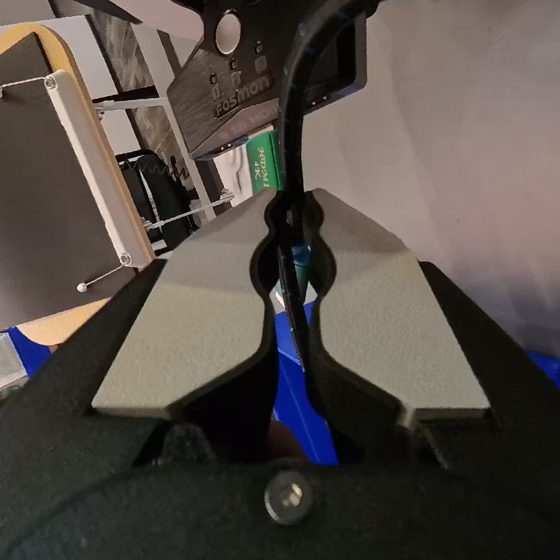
[request] The spot at <164, 410> is how far from the camera?
[reply] About 6.7 cm
[request] The spot at <11, 46> is how far from the camera?
[reply] About 39.2 cm
[request] The spot at <347, 49> is how far from the camera?
[reply] About 11.2 cm
[request] The spot at <457, 107> is how far from the camera?
[reply] About 20.7 cm
[request] The spot at <336, 423> is how far from the camera?
[reply] About 7.9 cm
[request] The spot at <558, 315> is how far from the camera?
[reply] About 21.7 cm
[request] If you stretched a string from the spot at <164, 410> straight to the spot at <347, 49>, how long would it be?
[reply] About 11.0 cm
